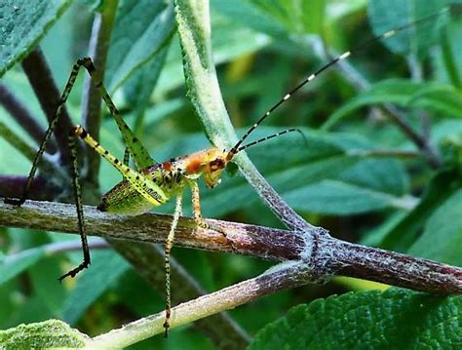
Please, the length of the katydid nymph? It measures roughly 5.6 cm.
